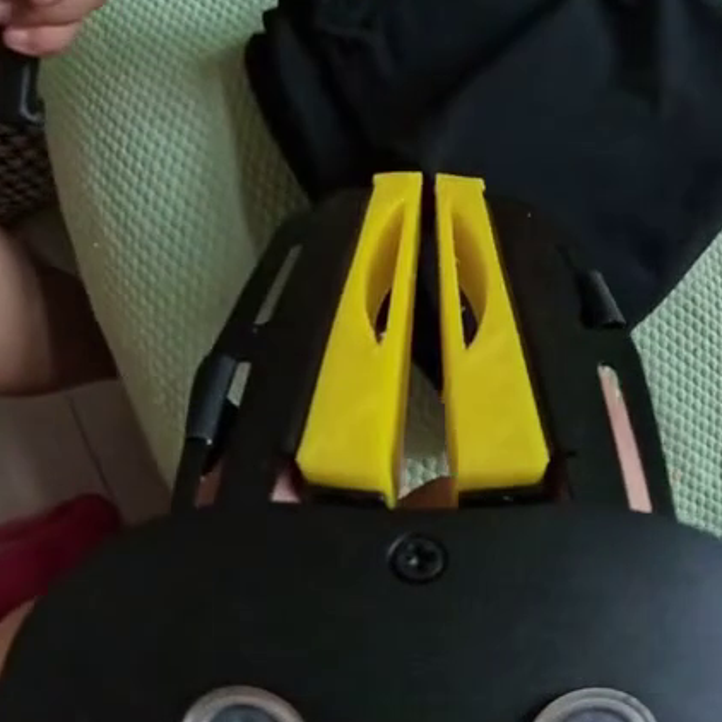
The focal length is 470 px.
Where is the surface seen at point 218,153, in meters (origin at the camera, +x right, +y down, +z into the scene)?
(-0.073, -0.096, 0.212)

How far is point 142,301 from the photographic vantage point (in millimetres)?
222

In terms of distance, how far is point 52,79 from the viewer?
230 millimetres

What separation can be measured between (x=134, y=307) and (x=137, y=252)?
26 mm

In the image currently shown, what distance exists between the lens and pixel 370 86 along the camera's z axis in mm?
187

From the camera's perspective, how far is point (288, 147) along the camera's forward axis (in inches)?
8.11

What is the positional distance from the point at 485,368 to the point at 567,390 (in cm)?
1.3

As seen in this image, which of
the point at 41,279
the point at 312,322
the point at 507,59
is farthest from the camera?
the point at 41,279

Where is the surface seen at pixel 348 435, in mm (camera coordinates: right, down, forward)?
(-2, 11, 72)

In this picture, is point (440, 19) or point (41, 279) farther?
point (41, 279)

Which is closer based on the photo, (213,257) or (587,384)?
(587,384)

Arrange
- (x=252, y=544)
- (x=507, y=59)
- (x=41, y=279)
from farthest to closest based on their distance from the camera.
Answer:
(x=41, y=279)
(x=507, y=59)
(x=252, y=544)

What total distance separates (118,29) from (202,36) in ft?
0.18

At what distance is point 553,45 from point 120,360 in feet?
0.90

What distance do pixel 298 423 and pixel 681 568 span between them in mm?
55

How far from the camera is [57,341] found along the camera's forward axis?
0.35m

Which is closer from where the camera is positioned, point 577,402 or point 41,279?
point 577,402

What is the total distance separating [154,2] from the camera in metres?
0.21

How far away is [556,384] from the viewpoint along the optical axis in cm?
7.1

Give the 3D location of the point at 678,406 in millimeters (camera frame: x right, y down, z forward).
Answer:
(155, 33, 211)

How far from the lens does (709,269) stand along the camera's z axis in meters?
0.21

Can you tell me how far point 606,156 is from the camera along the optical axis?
7.36 inches
